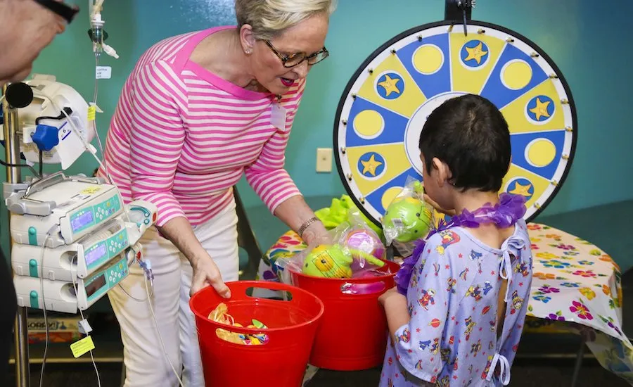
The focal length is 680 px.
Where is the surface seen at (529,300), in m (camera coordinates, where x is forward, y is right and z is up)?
(1.92, 0.60, -0.30)

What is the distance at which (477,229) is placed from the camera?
1.51 metres

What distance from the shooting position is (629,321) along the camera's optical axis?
113 inches

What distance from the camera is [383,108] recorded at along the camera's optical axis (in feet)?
6.53

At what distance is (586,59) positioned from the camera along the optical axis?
2.96m

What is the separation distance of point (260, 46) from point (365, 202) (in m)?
0.66

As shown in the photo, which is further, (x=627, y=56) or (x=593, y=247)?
(x=627, y=56)

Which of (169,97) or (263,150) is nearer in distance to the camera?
(169,97)

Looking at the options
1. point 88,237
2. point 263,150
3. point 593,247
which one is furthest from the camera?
point 593,247

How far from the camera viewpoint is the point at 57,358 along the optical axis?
8.59 feet

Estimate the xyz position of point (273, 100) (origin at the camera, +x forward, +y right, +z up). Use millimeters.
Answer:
(1713, -107, 232)

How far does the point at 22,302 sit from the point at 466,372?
955mm

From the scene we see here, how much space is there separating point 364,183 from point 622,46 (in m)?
1.64

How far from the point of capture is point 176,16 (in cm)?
282

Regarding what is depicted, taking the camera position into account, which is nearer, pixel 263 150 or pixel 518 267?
pixel 518 267

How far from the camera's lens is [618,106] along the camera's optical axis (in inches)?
118

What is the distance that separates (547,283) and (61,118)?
1423mm

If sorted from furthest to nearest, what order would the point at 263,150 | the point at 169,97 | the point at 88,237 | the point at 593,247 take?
1. the point at 593,247
2. the point at 263,150
3. the point at 169,97
4. the point at 88,237

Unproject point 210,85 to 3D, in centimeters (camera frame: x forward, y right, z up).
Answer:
(158, -25, 25)

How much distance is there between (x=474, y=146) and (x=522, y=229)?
0.25 m

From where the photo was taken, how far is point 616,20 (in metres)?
2.94

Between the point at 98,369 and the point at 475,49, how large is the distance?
1855 mm

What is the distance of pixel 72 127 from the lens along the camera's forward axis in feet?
4.55
